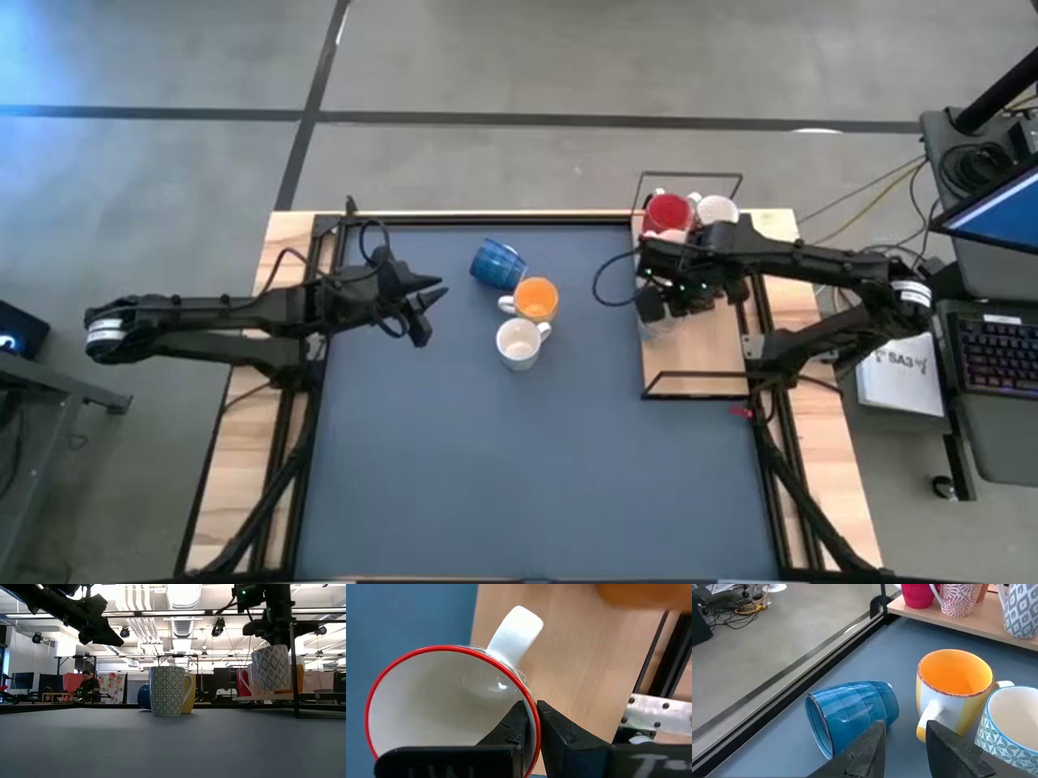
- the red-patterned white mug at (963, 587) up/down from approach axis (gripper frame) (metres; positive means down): -0.086
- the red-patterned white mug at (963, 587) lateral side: right
